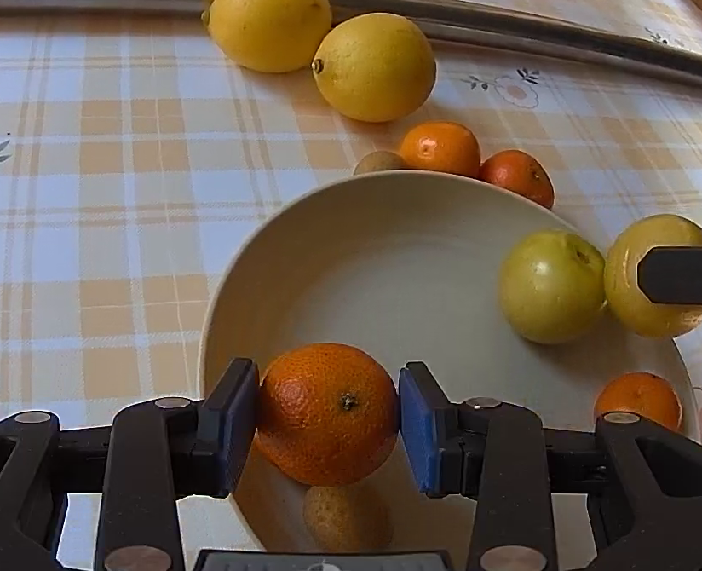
Distance from camera: which is greater, the spot at (481, 302) or the spot at (12, 500)?
Answer:
the spot at (481, 302)
Which has the larger depth value, the spot at (670, 12) or the spot at (256, 122)?
Answer:
the spot at (670, 12)
I want to know how far the spot at (463, 148) is from the camera.
Answer:
11.2 inches
How far from the camera would you say the spot at (405, 37) is?
Answer:
11.3 inches
